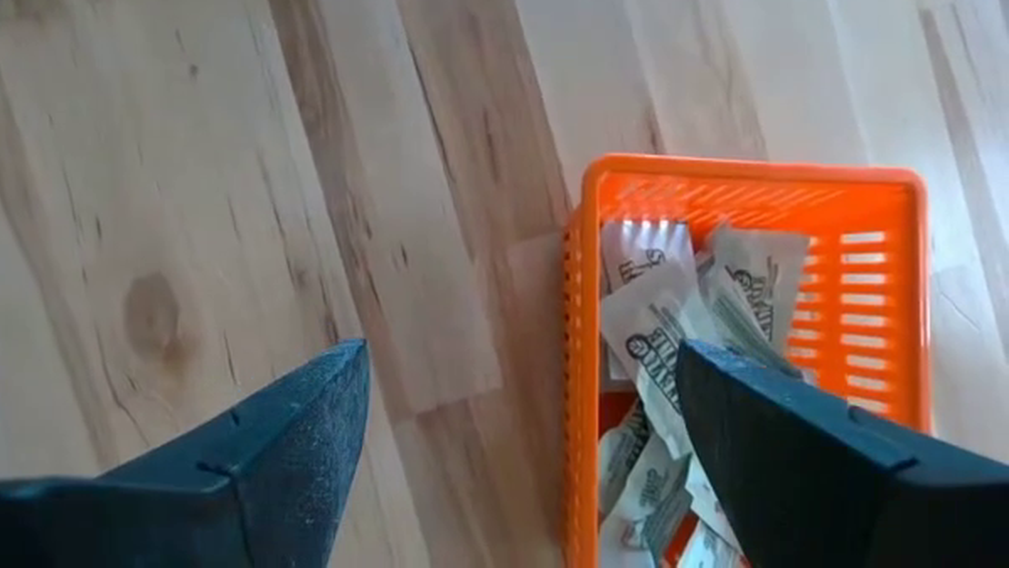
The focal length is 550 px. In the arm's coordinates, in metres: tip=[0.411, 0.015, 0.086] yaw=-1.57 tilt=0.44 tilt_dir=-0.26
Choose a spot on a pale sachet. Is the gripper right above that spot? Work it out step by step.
Pale sachet: pixel (656, 314)
Spot straight below the gripper: (475, 332)
Offset right in the picture ≈ 0.059 m
Offset up in the picture ≈ 0.007 m
Picture right, in the arm's axes = (cos(yaw), sin(yaw)) = (cos(-1.57), sin(-1.57)) = (0.001, -1.000)
Picture up, in the arm's axes = (-sin(yaw), cos(yaw)) = (1.000, 0.001)
Move = offset right × picture right + offset up × picture up = 0.059 × (0.001, -1.000) + 0.007 × (1.000, 0.001) = (0.007, -0.059) m
Goal = tip + move = (0.411, 0.015) + (0.007, -0.059) = (0.418, -0.044) m
Distance to move = √(0.007² + (-0.059)²) = 0.059 m
Lined up (within 0.02 m)? 0.059 ≥ 0.02, so no
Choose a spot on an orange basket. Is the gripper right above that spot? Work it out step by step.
Orange basket: pixel (858, 206)
Spot straight below the gripper: (475, 332)
Offset right in the picture ≈ 0.125 m
Offset up in the picture ≈ 0.043 m
Picture right, in the arm's axes = (cos(yaw), sin(yaw)) = (cos(-1.57), sin(-1.57)) = (0.001, -1.000)
Picture up, in the arm's axes = (-sin(yaw), cos(yaw)) = (1.000, 0.001)
Move = offset right × picture right + offset up × picture up = 0.125 × (0.001, -1.000) + 0.043 × (1.000, 0.001) = (0.043, -0.125) m
Goal = tip + move = (0.411, 0.015) + (0.043, -0.125) = (0.454, -0.110) m
Distance to move = √(0.043² + (-0.125)²) = 0.132 m
Lined up (within 0.02 m)? 0.132 ≥ 0.02, so no
